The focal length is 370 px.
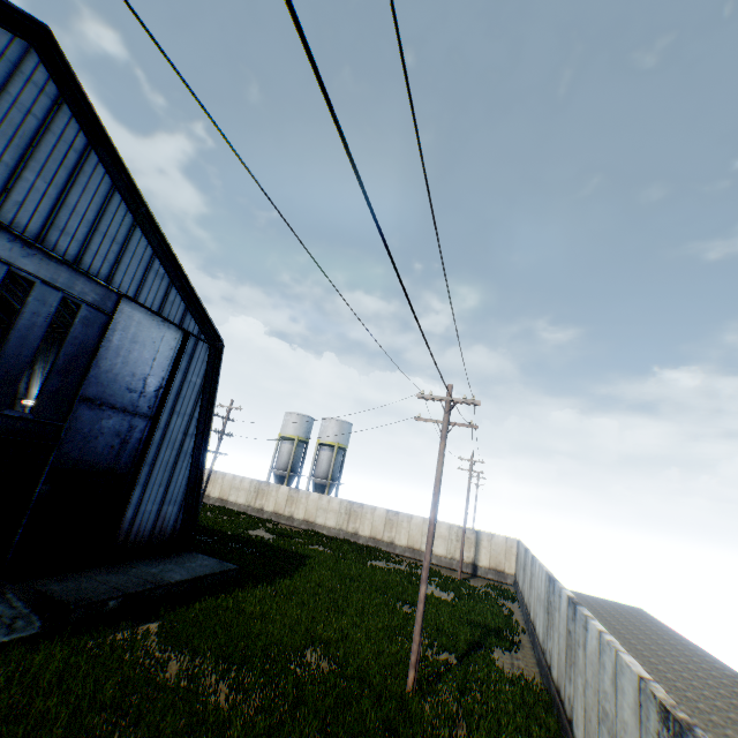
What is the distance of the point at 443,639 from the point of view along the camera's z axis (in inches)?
599

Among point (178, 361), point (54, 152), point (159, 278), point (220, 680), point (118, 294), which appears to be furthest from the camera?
point (178, 361)

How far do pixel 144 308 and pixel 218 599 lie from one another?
12495 mm

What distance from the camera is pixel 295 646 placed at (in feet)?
41.4

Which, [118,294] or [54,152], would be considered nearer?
[54,152]

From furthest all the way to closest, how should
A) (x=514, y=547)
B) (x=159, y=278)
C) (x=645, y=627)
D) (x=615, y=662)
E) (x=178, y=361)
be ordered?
(x=514, y=547) → (x=645, y=627) → (x=178, y=361) → (x=159, y=278) → (x=615, y=662)

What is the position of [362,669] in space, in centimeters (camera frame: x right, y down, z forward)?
(-20, 939, 1154)

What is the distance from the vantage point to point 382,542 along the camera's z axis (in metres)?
35.1

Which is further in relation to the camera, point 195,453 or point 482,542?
point 482,542

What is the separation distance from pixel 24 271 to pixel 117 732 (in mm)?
12966

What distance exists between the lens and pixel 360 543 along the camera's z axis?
1372 inches

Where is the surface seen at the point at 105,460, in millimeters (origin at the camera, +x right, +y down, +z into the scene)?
(-10834, 3769, 15172)

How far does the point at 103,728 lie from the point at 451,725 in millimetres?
8291

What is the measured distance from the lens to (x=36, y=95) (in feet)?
39.4

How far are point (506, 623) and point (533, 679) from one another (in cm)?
651

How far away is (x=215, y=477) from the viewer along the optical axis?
4284 centimetres

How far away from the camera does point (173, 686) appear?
9266mm

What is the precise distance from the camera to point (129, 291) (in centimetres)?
1552

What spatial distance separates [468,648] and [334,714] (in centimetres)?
838

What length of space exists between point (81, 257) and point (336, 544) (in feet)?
88.3

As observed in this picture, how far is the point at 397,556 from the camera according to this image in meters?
33.1

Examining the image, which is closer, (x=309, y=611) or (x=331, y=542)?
(x=309, y=611)

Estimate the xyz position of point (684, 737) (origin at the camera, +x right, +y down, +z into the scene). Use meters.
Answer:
(3.89, 4.54, 4.55)
